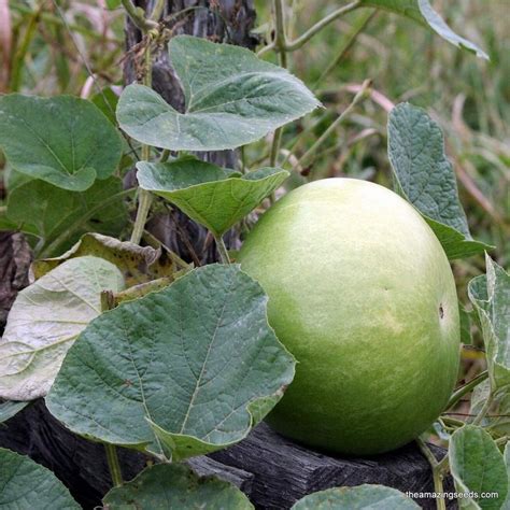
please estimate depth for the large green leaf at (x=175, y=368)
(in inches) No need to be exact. 39
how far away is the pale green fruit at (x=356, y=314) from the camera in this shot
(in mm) 1006
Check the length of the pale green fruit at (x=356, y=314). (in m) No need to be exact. 0.23
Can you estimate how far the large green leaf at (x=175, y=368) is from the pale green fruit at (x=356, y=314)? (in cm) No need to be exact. 15
